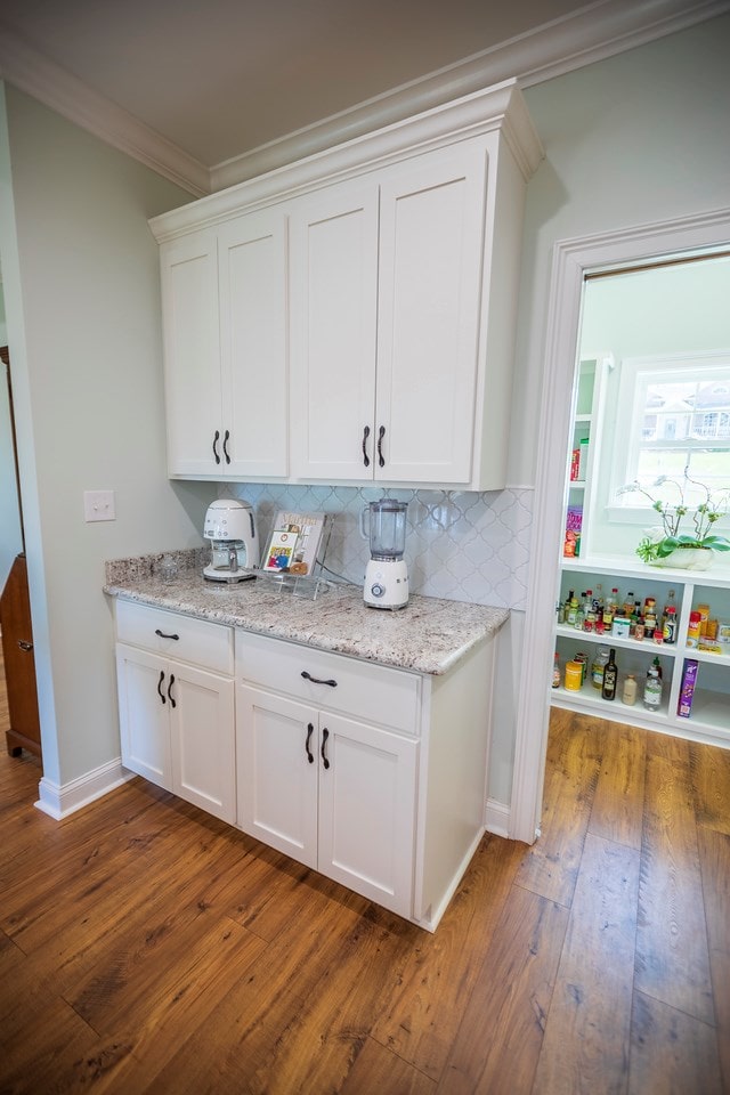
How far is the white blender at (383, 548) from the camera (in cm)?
167.5
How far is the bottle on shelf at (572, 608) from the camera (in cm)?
300.2
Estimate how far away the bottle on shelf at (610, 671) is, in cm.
283.8
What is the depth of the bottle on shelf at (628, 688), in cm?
277.5
